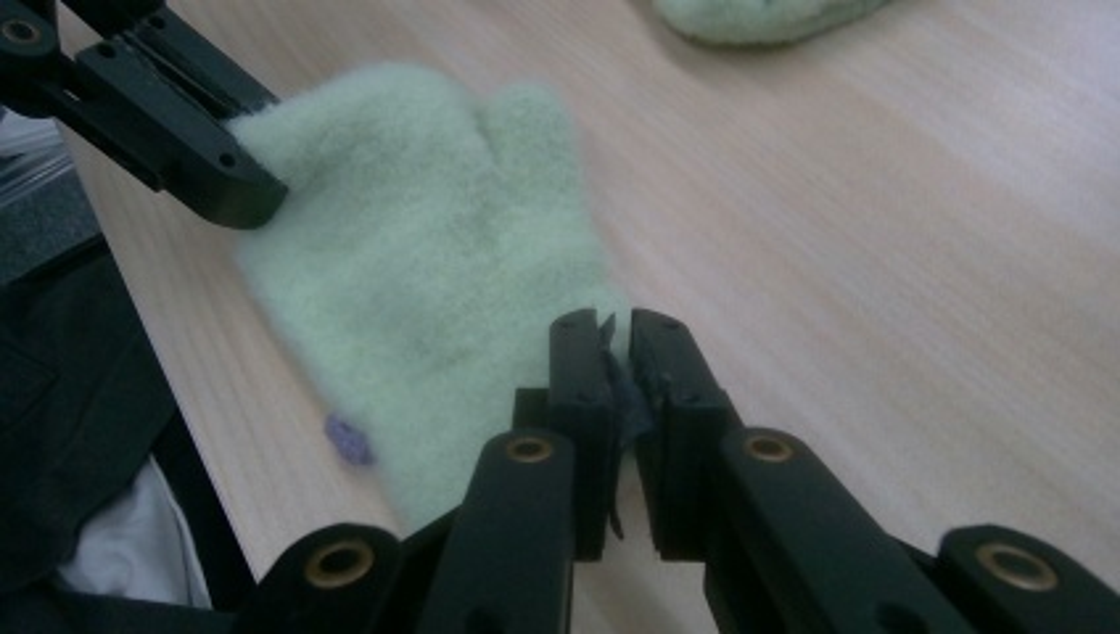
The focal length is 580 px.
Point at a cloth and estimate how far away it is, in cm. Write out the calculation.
Pixel: (421, 257)
Opposite edges: (286, 341), (587, 217)
Size in the image = √((587 − 286)² + (341 − 217)²) = 326 px
Physical size ≈ 6.9 cm
Depth = focal length × physical size ÷ size in the image = 580 × 6.9 ÷ 326 = 12.3 cm
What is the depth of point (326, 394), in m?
0.114
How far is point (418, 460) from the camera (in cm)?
10.0
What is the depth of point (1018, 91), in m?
0.154
